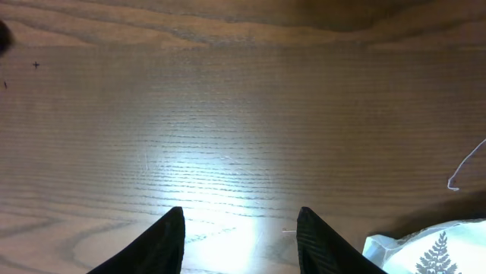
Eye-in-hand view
Query: would 0.21 m of forward travel leave the gripper short of the leaf-print cloth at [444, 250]
Write 1 for yes and 0 for no.
Result: 0
Query: For the tool to point directly at the leaf-print cloth, does it move up or down in the camera picture?
Result: Down.
Query: For the leaf-print cloth, what's the left/right correction for the gripper (m)?
Result: Right: 0.195 m.
